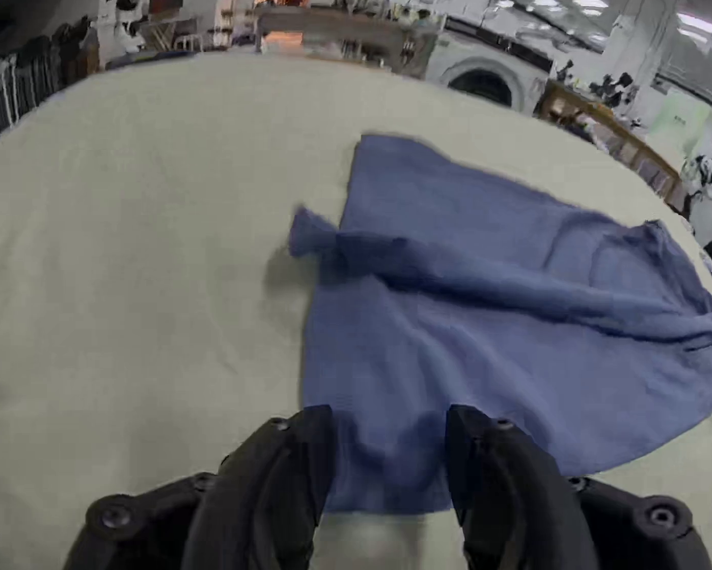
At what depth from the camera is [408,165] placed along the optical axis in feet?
0.815

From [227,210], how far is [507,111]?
867 mm

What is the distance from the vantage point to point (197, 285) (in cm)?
14.3

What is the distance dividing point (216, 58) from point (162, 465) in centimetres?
85.6

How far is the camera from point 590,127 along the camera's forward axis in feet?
9.305

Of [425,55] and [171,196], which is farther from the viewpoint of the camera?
[425,55]

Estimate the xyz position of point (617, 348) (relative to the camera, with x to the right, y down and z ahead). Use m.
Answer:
(0.202, 0.052, 0.161)

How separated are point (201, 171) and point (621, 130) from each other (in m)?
2.029

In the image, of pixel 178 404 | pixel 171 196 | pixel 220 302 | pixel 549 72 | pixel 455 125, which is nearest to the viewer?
pixel 178 404

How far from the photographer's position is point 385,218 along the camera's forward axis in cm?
20.2

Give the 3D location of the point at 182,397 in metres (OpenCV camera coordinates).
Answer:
(-0.077, 0.049, 0.108)

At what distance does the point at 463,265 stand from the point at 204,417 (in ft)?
0.522

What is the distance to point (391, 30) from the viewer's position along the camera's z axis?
0.985 meters

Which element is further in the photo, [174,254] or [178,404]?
[174,254]

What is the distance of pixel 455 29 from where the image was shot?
879 millimetres

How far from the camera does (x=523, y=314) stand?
0.553 ft

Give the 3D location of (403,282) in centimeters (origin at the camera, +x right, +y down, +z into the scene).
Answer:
(2.7, -0.1, 16.6)

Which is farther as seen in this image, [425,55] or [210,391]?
[425,55]

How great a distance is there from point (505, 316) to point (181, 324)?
18.6cm

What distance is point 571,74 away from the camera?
3.881 m

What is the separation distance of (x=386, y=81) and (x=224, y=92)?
392 mm

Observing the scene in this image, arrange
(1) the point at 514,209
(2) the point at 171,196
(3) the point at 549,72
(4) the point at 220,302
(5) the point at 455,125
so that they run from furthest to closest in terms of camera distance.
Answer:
(3) the point at 549,72 → (5) the point at 455,125 → (1) the point at 514,209 → (2) the point at 171,196 → (4) the point at 220,302

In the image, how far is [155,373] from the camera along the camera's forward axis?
0.364ft
